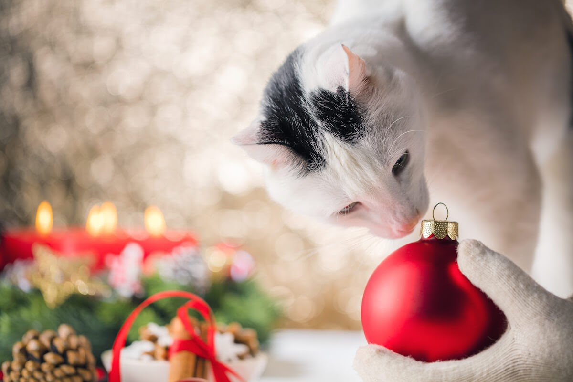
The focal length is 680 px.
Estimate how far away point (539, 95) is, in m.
0.57
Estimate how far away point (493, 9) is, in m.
0.53
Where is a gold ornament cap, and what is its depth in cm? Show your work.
Location: (439, 227)
Opposite edges: (420, 225), (458, 227)
Apparent size = √((458 − 420)² + (227 − 225)²) = 38 px
Physical size ≈ 2.3 cm
Distance from the camera = focal length × physical size ÷ apparent size = 680 × 2.3 ÷ 38 = 41.2 cm
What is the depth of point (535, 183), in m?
0.52
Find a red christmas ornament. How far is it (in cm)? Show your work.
Location: (429, 301)
Opposite edges: (389, 256), (475, 353)
Apparent size = √((475 − 389)² + (353 − 256)²) = 130 px
Physical size ≈ 7.2 cm
Distance from the camera = focal length × physical size ÷ apparent size = 680 × 7.2 ÷ 130 = 37.7 cm
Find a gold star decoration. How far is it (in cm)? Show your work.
Location: (63, 276)
Opposite edges: (34, 266), (109, 292)
Apparent size = √((109 − 34)² + (292 − 266)²) = 79 px
Physical size ≈ 7.1 cm
Distance from the camera = focal length × physical size ÷ apparent size = 680 × 7.1 ÷ 79 = 61.1 cm
